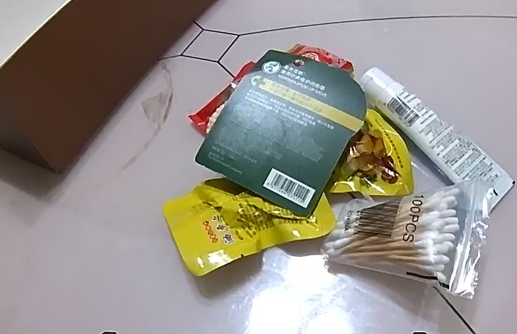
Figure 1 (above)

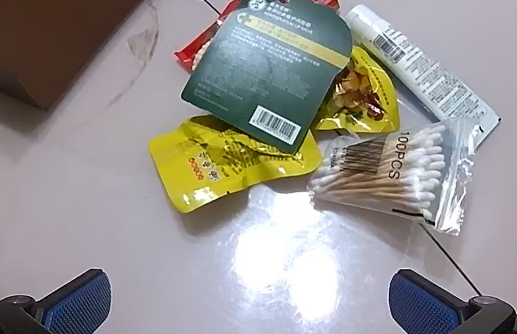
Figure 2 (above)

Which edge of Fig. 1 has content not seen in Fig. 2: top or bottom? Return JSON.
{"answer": "top"}
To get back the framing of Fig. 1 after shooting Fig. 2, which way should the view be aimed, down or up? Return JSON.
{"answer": "up"}
